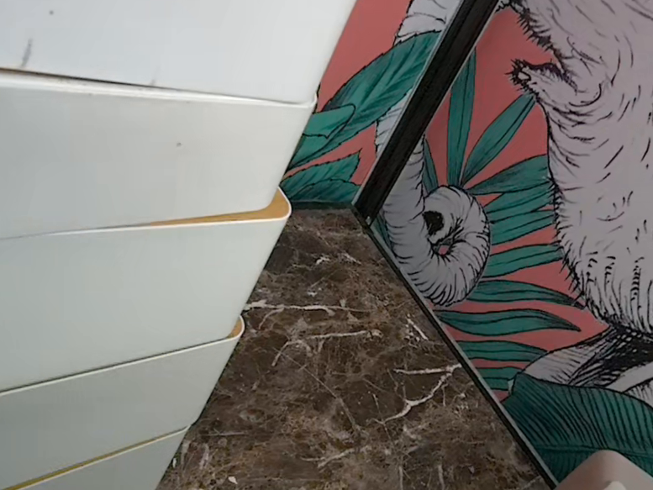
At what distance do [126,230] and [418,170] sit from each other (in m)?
0.677

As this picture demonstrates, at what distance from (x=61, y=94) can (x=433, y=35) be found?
671 mm

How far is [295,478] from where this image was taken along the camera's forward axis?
527 mm

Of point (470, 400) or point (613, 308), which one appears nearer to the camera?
point (613, 308)

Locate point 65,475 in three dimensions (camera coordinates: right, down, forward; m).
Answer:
(-0.153, 0.133, 0.373)

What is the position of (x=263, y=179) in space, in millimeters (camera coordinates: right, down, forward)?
(-26, -27, 286)

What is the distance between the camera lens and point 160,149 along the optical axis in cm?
24.1

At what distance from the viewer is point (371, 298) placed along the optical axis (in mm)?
766

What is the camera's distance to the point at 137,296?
293mm

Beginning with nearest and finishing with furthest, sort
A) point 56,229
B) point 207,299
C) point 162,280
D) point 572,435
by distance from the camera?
point 56,229, point 162,280, point 207,299, point 572,435

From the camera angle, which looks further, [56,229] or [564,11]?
[564,11]

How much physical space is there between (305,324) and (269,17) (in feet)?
1.587

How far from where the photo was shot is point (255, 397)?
58.1cm

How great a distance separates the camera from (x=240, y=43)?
0.753 ft

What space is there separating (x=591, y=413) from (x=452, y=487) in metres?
0.226

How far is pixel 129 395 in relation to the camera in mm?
350

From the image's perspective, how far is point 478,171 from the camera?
80.0 centimetres

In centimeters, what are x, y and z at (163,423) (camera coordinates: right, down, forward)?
(-10.3, 11.2, 39.5)

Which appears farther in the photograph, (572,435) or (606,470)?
(572,435)

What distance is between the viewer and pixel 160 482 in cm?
48.5

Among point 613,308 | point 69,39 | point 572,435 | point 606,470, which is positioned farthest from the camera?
point 572,435

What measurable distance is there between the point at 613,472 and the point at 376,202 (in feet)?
1.800
